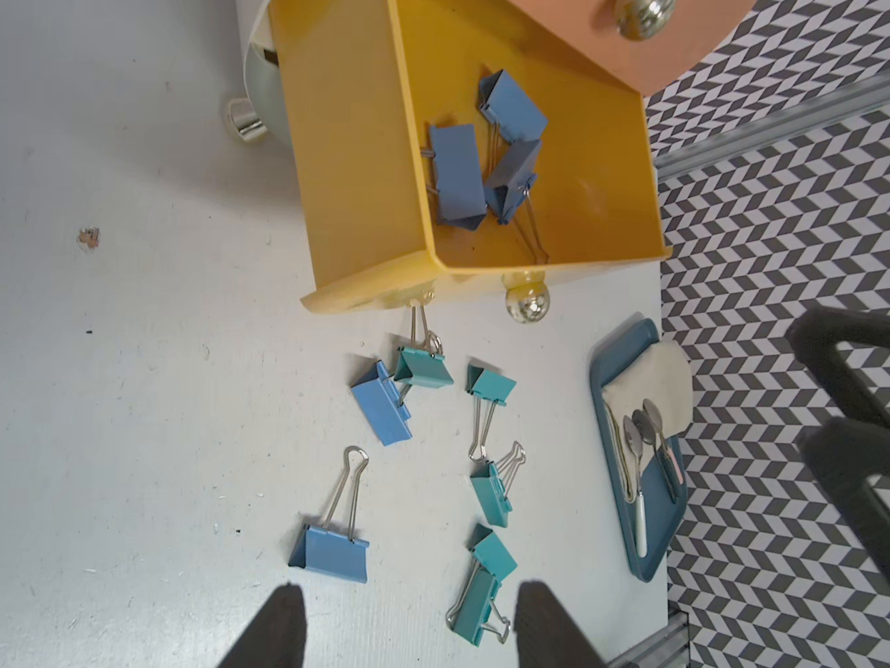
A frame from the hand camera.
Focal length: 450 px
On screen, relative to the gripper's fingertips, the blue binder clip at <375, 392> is higher.
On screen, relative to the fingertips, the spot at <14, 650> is lower.
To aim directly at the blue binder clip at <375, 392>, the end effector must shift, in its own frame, down.
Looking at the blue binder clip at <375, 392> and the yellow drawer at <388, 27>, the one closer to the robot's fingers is the yellow drawer.
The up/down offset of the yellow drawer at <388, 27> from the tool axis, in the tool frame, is 10.6 cm up.
